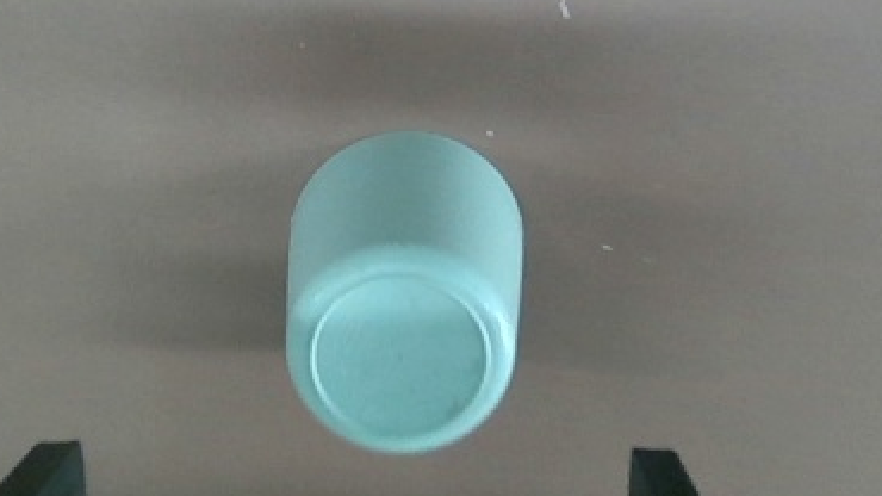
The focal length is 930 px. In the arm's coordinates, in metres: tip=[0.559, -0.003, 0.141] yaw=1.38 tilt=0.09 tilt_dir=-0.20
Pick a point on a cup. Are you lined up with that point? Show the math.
Cup: pixel (406, 294)
Where the gripper would land: (380, 334)
Gap right in the picture ≈ 0.007 m
Gap up in the picture ≈ 0.011 m
Picture right, in the arm's axes = (cos(yaw), sin(yaw)) = (cos(1.38), sin(1.38)) = (0.190, 0.982)
Picture up, in the arm's axes = (-sin(yaw), cos(yaw)) = (-0.982, 0.190)
Move = gap right · picture right + gap up · picture up = 0.007 · (0.190, 0.982) + 0.011 · (-0.982, 0.190) = (-0.009, 0.009) m
Target = tip + move = (0.559, -0.003) + (-0.009, 0.009) = (0.550, 0.006) m
Length of the move = √((-0.009)² + 0.009²) = 0.013 m
Lined up (within 0.02 m)? 0.013 < 0.02, so yes
